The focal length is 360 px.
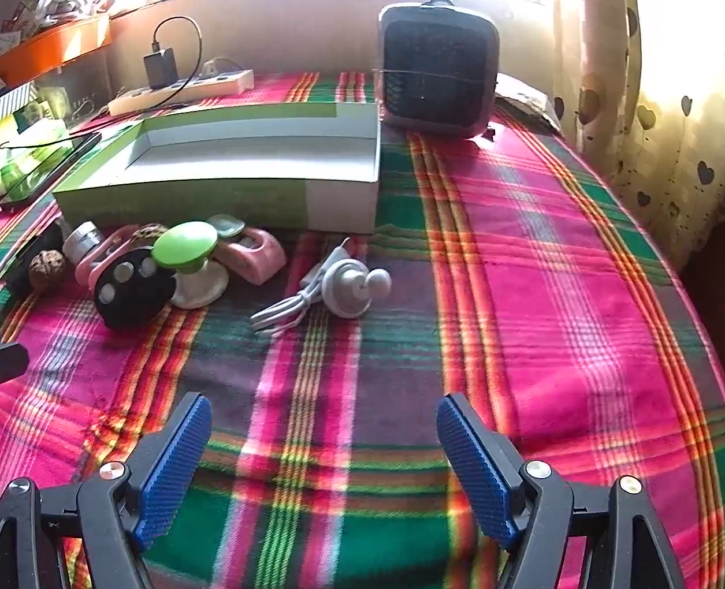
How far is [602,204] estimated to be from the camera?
0.875ft

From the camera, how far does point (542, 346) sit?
0.514ft

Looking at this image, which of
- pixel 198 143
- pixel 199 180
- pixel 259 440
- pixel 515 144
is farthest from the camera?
pixel 515 144

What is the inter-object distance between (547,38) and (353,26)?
36.2 cm

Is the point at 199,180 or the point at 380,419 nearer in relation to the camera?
the point at 380,419

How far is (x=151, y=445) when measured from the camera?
0.072 m

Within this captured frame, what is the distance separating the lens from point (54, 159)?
0.322 m

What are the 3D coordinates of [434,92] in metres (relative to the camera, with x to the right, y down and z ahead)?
(0.070, -0.185, 0.286)

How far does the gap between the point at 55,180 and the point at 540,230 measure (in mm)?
484

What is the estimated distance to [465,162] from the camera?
287 mm

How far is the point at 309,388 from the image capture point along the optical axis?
13.8 cm

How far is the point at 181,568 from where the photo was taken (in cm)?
8.2

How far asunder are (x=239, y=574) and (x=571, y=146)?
19.99 inches

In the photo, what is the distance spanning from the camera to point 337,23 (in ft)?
1.616

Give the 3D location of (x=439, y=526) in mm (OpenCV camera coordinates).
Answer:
(29, 79, 101)

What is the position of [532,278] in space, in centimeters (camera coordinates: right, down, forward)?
(9.9, -1.0, 19.0)

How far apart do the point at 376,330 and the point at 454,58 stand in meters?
0.259

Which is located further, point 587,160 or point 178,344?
point 587,160

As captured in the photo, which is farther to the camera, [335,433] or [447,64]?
[447,64]

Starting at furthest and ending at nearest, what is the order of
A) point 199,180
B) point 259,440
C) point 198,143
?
point 198,143 > point 199,180 > point 259,440

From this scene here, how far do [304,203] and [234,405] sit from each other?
0.114 m

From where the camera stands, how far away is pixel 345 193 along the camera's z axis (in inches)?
7.29

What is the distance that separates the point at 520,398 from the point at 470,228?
117mm
